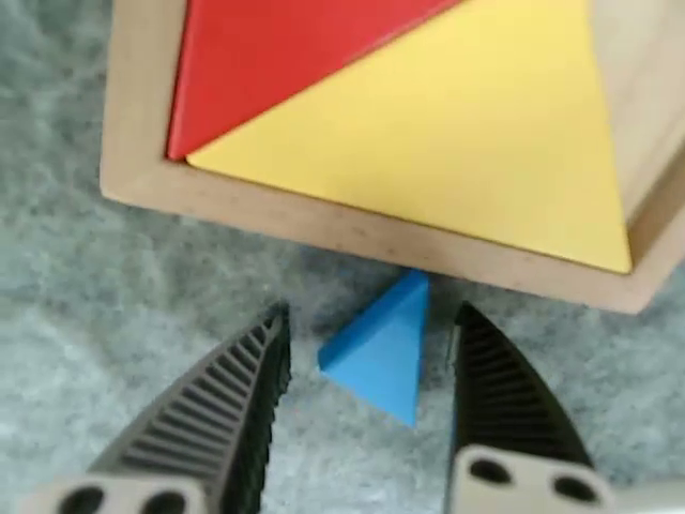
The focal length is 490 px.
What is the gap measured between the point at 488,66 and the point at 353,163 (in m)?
0.027

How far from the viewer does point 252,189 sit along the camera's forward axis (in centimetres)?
8.9

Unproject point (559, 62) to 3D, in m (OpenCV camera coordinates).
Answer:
(0.038, -0.032, 0.082)

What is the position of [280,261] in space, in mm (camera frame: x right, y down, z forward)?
(-12, 2, 111)

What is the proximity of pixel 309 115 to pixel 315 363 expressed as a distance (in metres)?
0.070

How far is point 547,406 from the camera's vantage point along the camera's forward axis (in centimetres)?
8.9

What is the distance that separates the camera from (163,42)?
73 millimetres

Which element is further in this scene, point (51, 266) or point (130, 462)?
point (51, 266)

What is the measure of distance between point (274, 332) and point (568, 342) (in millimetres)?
82

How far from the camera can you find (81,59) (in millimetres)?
84

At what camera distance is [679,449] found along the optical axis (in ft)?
0.570

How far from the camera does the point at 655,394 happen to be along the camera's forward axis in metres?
0.155

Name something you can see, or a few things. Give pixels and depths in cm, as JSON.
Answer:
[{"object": "small blue triangle", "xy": [380, 347], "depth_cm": 11.5}]

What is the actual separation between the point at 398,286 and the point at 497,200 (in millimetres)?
30

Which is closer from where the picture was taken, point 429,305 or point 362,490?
point 429,305

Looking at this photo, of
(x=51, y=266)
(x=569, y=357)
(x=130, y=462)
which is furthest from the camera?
(x=569, y=357)

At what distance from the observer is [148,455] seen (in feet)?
0.265

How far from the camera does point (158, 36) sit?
0.239ft
